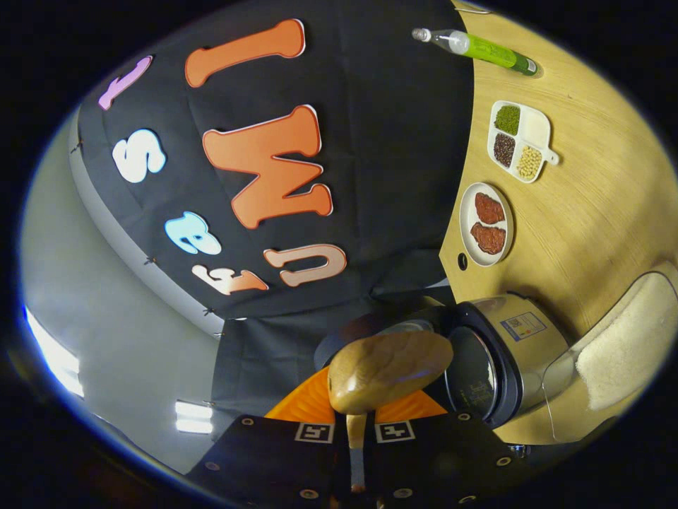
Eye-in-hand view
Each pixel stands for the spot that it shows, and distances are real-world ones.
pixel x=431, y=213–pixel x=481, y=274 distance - 28.6 centimeters
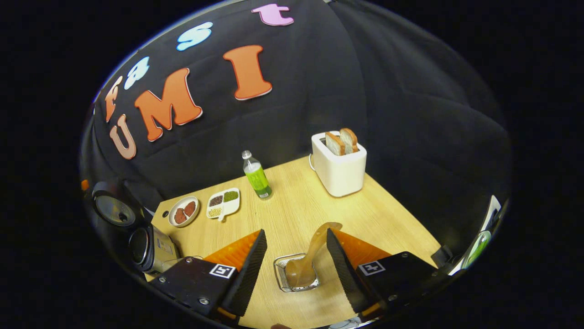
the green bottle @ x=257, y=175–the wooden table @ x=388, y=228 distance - 42.8 centimeters
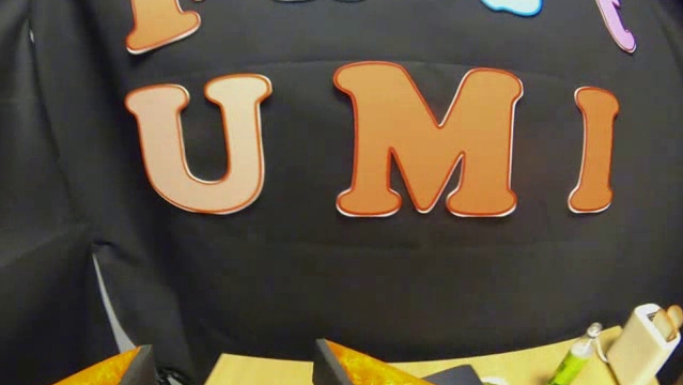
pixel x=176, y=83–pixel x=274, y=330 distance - 65.5 centimeters
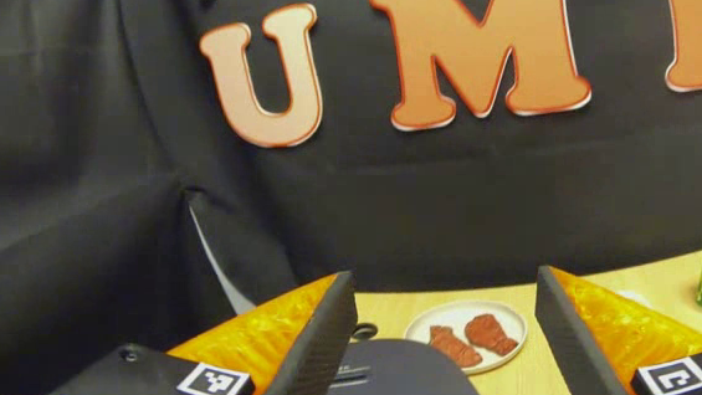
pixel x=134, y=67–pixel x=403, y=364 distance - 101.6 centimeters
